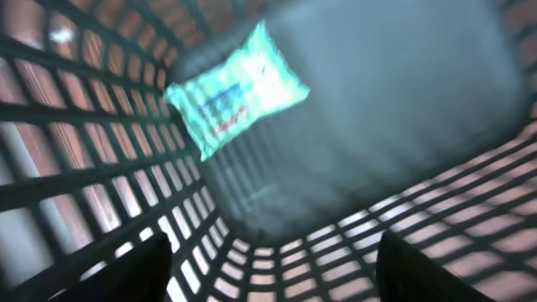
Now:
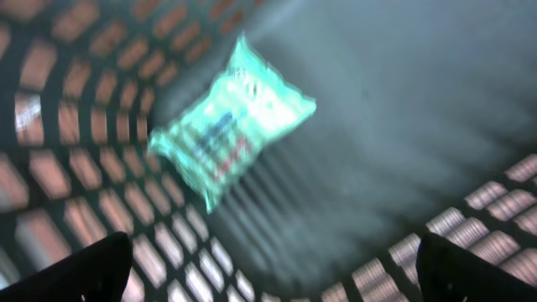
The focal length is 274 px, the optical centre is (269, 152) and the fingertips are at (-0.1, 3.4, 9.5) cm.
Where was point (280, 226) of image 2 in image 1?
[257, 185]
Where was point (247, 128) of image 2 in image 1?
[249, 99]
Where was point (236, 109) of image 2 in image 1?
[244, 82]
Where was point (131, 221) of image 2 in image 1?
[135, 151]
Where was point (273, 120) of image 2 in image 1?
[272, 98]
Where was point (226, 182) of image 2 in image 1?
[223, 139]
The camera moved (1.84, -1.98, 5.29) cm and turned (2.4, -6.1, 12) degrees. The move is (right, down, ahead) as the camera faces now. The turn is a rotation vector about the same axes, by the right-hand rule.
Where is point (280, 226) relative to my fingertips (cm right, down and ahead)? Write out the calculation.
Match in image 1: (257, 185)
Lens distortion: small
Corrected for the turn = (257, 185) rotated by (-2.4, 6.1, -12) degrees = (294, 195)
Shift in y = 195 − 226 = -31 px
Pixels from centre = 195 − 152 = 43 px
Depth = (focal length × move down − pixels from centre × move ahead) ÷ shift = (274 × (-1.98) − 43 × 5.29) ÷ (-31) = (-542.52 − 227.47) ÷ (-31) = -769.99 ÷ (-31) = 24.8 cm
Right of the camera = (x − centre x) × depth ÷ focal length = (280 − 269) × 24.8 ÷ 274 = 1.0 cm
Down from the camera = (y − centre y) × depth ÷ focal length = (226 − 152) × 24.8 ÷ 274 = 6.7 cm
From the fingertips = (right, down, depth) − fingertips = (1.0, 6.7, 24.8) − (-0.1, 3.4, 9.5) = (1.1, 3.3, 15.3) cm
Between the fingers? no
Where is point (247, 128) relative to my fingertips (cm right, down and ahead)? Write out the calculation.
Match in image 1: (249, 99)
Lens distortion: small
Corrected for the turn = (249, 99) rotated by (-2.4, 6.1, -12) degrees = (269, 113)
Shift in x = 269 − 247 = 22 px
Pixels from centre = 269 − 269 = 0 px
Depth = (focal length × move right − pixels from centre × move ahead) ÷ shift = (274 × 1.84 − 0 × 5.29) ÷ 22 = (504.16 − 0) ÷ 22 = 504.16 ÷ 22 = 22.9 cm
Right of the camera = (x − centre x) × depth ÷ focal length = (247 − 269) × 22.9 ÷ 274 = -1.8 cm
Down from the camera = (y − centre y) × depth ÷ focal length = (128 − 152) × 22.9 ÷ 274 = -2.0 cm
From the fingertips = (right, down, depth) − fingertips = (-1.8, -2.0, 22.9) − (-0.1, 3.4, 9.5) = (-1.7, -5.4, 13.4) cm
Between the fingers? no
